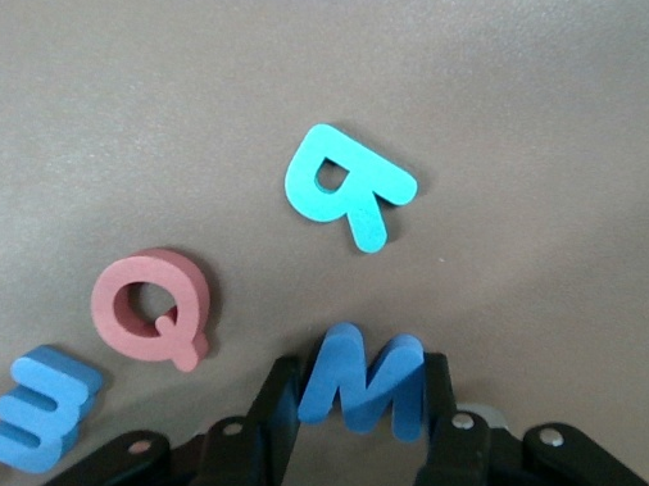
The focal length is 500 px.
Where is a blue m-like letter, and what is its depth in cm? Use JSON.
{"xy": [36, 407], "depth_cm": 14.9}
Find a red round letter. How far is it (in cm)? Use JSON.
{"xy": [154, 305], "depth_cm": 15.1}
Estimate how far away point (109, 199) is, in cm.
14.6
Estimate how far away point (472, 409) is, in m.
0.156
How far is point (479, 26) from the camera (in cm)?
13.7
